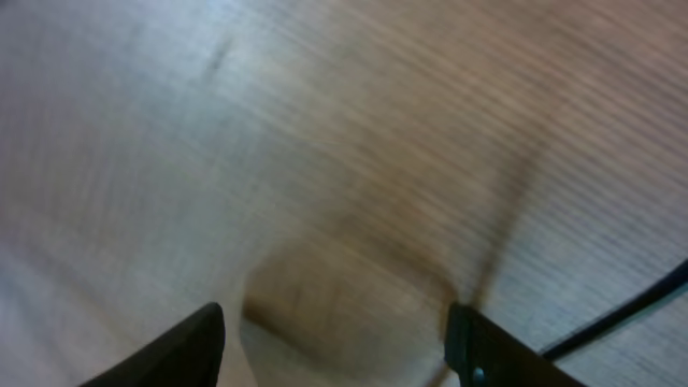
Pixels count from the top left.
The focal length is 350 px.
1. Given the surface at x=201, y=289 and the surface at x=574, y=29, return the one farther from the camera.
the surface at x=201, y=289
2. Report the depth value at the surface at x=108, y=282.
roughly 10.8 centimeters
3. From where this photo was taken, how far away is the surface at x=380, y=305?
roughly 10.0 centimeters
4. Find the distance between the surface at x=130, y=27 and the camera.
roughly 9.4 centimeters
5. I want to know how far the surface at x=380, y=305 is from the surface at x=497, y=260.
roughly 3.5 centimeters
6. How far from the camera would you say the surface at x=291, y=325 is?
roughly 10.4 centimeters
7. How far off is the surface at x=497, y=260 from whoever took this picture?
roughly 9.5 centimeters
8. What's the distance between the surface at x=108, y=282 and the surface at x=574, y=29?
roughly 14.8 centimeters
